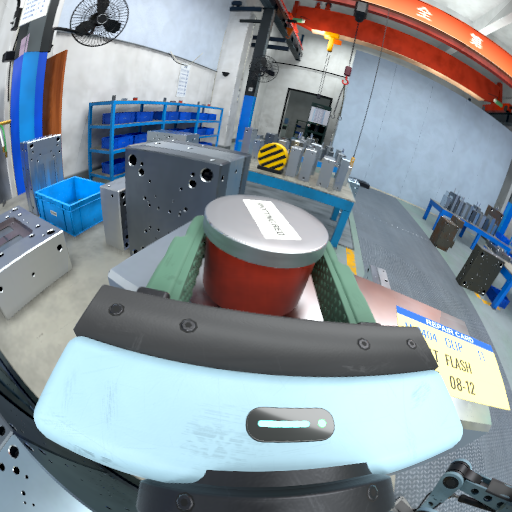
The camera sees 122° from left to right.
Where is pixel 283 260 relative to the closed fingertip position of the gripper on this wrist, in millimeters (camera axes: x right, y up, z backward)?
(9, -12, 43)

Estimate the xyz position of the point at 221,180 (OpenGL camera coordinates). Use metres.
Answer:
(-0.088, 0.192, -0.584)

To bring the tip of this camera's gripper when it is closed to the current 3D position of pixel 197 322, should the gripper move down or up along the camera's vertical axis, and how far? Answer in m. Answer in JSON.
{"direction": "down", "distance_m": 0.028}

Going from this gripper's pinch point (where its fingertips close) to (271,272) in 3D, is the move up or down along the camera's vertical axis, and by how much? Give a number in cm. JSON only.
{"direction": "down", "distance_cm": 1.8}

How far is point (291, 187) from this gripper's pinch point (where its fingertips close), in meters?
2.219

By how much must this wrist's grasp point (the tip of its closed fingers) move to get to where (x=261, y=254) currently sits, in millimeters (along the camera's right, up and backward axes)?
(-1, -10, 46)

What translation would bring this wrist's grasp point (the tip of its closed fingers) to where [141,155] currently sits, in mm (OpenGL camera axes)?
(-329, 276, -435)

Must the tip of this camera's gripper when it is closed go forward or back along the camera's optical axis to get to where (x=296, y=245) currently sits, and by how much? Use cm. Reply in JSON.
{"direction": "back", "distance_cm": 3.8}

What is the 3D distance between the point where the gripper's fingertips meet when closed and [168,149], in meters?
0.604

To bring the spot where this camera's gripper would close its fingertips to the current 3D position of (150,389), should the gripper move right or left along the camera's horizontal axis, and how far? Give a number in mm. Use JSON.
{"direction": "left", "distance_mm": 25}

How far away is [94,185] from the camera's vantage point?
3.304ft

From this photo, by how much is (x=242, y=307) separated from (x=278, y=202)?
7.6 centimetres

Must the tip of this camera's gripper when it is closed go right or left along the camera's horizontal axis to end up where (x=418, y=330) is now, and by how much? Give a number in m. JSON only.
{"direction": "right", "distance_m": 0.057}

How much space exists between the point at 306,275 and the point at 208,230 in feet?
0.191

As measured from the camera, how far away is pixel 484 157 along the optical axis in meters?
4.324

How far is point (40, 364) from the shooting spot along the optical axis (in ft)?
1.260

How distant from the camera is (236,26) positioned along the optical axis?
4.020 metres

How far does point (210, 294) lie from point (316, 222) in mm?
78

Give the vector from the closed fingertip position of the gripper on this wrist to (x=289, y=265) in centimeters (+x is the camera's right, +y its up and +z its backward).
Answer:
(1.2, -1.5, 4.1)

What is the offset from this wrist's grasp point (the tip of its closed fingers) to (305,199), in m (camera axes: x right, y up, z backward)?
(0.766, 0.868, -3.448)
